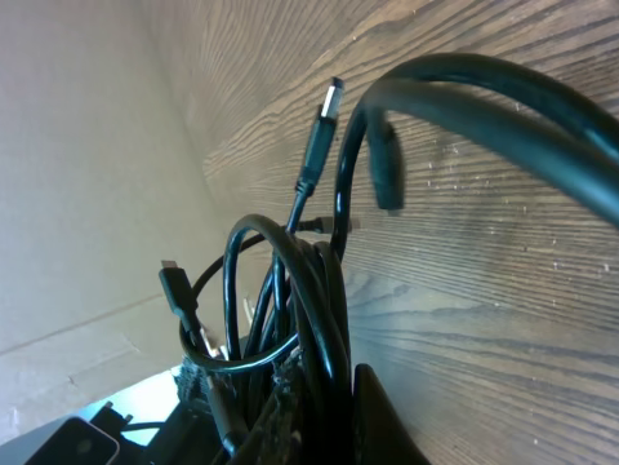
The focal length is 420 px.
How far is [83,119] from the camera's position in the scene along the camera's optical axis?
794 mm

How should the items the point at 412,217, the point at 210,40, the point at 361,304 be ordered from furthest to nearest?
1. the point at 210,40
2. the point at 361,304
3. the point at 412,217

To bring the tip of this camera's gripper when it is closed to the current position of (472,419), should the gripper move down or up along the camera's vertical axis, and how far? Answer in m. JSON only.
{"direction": "down", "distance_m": 0.090}

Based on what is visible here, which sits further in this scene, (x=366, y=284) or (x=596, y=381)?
(x=366, y=284)

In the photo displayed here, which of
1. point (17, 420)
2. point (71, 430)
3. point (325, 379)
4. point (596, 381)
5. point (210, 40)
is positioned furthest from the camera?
point (17, 420)

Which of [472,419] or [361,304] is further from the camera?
[361,304]

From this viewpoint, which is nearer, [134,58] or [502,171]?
[502,171]

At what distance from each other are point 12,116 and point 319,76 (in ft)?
2.285

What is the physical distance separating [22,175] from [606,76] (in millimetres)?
865

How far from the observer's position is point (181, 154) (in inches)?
33.67

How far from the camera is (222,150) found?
0.634 m

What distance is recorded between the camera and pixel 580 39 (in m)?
0.129

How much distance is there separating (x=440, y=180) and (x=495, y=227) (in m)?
0.040

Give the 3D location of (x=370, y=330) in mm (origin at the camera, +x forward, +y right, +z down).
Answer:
(369, 55, 86)

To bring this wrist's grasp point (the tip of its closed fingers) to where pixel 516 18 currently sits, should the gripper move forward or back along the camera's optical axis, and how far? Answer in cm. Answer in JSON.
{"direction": "forward", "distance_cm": 5.2}

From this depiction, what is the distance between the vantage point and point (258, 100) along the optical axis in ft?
1.377

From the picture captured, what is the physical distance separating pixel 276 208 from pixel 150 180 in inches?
17.31

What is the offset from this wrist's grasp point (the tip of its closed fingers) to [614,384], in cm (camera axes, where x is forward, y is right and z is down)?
(6.7, 11.8, 2.8)

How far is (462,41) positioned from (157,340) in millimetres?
806

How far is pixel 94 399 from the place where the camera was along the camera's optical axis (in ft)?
2.620

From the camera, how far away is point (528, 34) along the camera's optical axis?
14.5cm

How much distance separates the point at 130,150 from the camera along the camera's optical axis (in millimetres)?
823

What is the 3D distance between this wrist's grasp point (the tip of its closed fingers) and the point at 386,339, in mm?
265

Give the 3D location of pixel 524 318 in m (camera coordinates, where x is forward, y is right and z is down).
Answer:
(0.195, 0.105, 0.042)

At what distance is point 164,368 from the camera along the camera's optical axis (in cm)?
84.0

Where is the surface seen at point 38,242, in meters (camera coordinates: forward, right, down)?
(0.765, -0.471, 0.017)

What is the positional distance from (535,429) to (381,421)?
20.3cm
